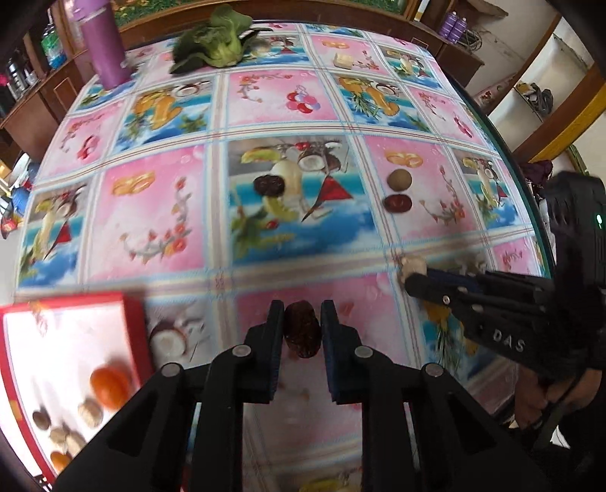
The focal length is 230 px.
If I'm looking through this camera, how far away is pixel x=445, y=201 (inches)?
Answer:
8.8 inches
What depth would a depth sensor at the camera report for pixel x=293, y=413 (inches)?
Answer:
5.5 inches
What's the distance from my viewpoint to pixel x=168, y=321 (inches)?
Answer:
5.9 inches
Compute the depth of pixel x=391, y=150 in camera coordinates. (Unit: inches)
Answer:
9.2 inches
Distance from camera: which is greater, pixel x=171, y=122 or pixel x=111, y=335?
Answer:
pixel x=171, y=122
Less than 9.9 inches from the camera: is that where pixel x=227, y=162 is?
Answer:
yes
